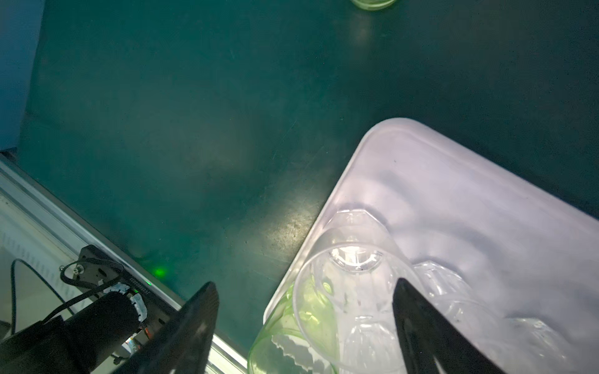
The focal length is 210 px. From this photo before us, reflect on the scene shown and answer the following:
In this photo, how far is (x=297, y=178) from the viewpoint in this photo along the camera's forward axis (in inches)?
8.74

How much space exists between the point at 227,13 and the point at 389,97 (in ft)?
0.595

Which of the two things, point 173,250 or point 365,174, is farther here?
point 173,250

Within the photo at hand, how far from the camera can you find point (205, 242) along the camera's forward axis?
0.260 meters

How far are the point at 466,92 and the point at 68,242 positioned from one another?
525 millimetres

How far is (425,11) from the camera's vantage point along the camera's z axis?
0.582 feet

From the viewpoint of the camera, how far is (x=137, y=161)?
0.266m

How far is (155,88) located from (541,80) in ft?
1.217

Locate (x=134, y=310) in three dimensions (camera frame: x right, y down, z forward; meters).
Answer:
(-0.217, 0.165, 0.277)

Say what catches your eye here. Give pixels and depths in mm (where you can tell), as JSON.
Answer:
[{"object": "clear glass", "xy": [350, 291]}, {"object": "tray", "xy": [453, 194], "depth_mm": 191}]

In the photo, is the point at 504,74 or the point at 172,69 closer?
the point at 504,74

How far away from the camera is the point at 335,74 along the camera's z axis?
200 mm

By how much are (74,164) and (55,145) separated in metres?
0.040

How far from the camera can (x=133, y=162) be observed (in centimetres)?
26.8

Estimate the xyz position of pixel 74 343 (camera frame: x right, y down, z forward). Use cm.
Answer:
(-23.4, 16.2, 21.8)

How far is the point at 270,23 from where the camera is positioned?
0.207m

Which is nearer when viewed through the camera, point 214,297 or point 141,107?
point 214,297

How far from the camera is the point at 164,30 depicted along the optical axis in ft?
0.763
